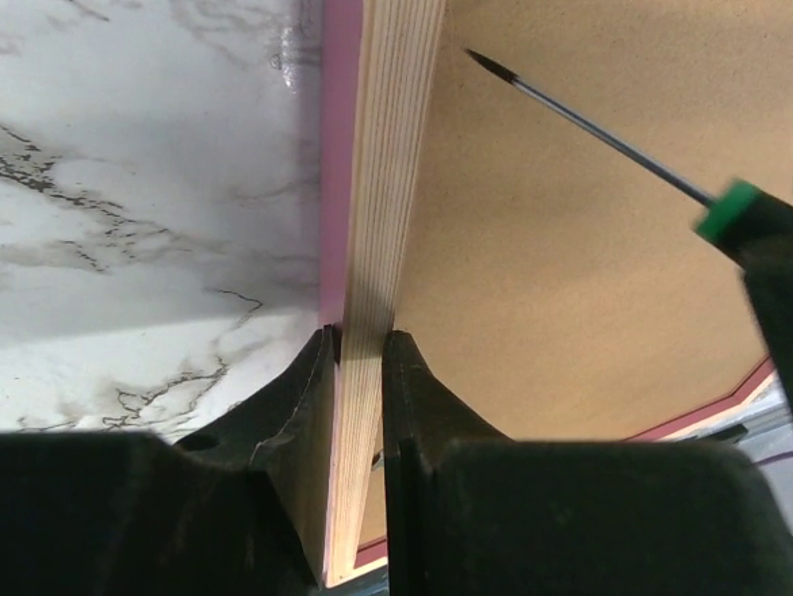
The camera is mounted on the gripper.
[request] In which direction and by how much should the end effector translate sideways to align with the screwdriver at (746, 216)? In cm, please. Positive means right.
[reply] 5.8
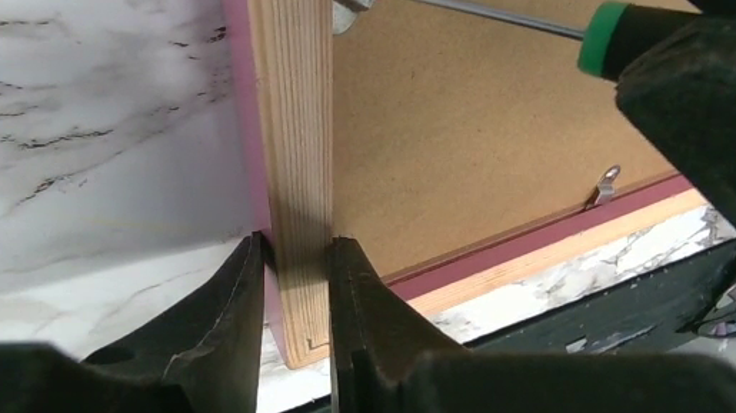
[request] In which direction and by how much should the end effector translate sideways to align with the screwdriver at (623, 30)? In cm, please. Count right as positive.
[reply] 4.4
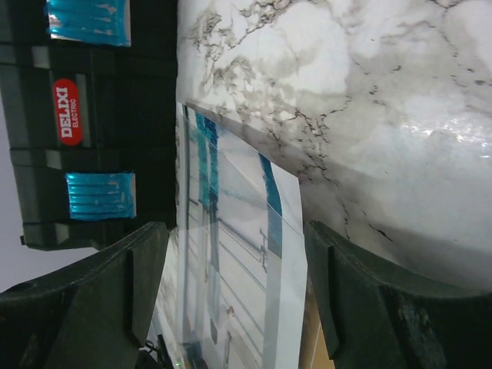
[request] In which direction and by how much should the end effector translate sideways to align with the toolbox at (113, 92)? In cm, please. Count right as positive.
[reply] -16.1
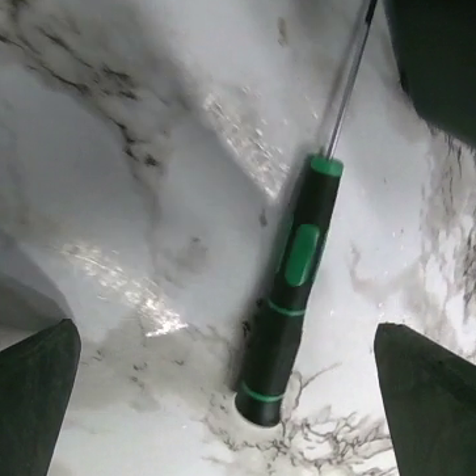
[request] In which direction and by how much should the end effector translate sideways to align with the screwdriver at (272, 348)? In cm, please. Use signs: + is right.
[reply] 1.4
